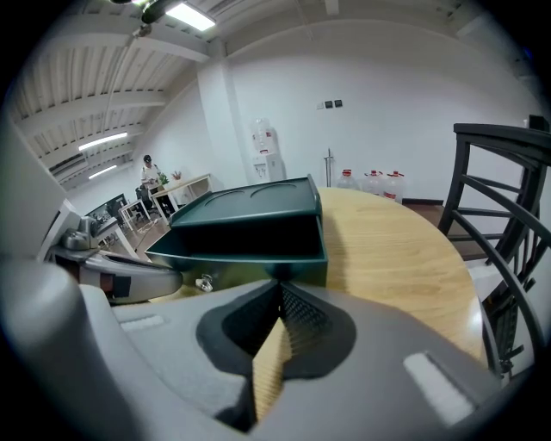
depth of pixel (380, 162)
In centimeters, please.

It's about 127.9 cm away.

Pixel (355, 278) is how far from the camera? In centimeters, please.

Pixel (355, 278) sits about 12.2 cm away.

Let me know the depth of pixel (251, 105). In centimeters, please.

Close to 142.2 cm.

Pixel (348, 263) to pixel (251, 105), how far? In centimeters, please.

Around 211.2 cm.

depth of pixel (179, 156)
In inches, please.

Roughly 88.9 in from the viewpoint.

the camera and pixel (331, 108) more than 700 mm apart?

Yes

